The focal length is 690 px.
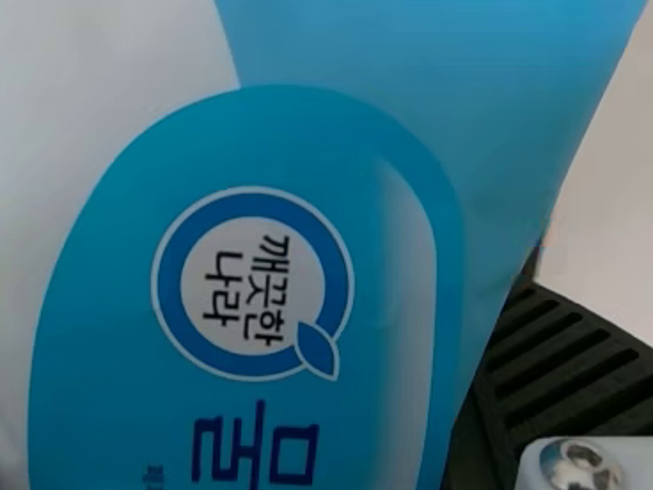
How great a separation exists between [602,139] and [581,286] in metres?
0.031

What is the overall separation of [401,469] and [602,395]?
0.082 ft

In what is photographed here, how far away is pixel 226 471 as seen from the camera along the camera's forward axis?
0.080 m

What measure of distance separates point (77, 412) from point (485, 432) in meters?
0.046

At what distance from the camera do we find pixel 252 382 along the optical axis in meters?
0.077

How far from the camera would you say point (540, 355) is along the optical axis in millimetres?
91

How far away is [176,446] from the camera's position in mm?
78

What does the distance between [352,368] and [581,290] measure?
8.8 cm

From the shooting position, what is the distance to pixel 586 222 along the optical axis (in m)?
0.145

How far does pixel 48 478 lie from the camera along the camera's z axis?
79 mm

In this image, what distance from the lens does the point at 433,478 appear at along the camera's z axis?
0.273ft

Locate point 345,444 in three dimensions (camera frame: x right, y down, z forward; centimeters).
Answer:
(0.2, 2.3, 8.0)

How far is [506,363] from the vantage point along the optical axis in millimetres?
92

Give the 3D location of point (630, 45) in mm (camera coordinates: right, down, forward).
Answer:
(58, -38, 133)

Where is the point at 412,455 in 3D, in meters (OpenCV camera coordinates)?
(0.010, 0.024, 0.082)

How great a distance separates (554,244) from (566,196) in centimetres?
1.0

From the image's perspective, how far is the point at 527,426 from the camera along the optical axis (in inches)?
3.18
